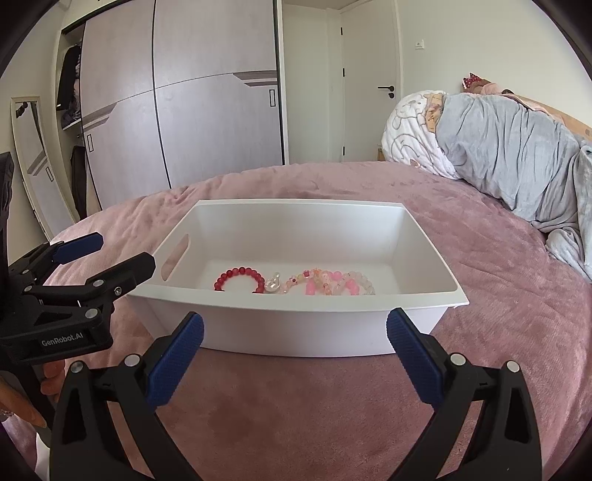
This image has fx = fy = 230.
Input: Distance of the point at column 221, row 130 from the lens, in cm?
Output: 142.7 centimeters.
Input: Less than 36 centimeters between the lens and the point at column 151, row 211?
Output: No.
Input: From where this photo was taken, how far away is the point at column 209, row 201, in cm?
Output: Around 29.6 centimeters.
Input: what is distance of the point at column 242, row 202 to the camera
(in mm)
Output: It's about 291 millimeters away.
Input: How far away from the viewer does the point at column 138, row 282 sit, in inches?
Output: About 4.8 inches from the camera.
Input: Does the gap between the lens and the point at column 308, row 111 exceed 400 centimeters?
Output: No.
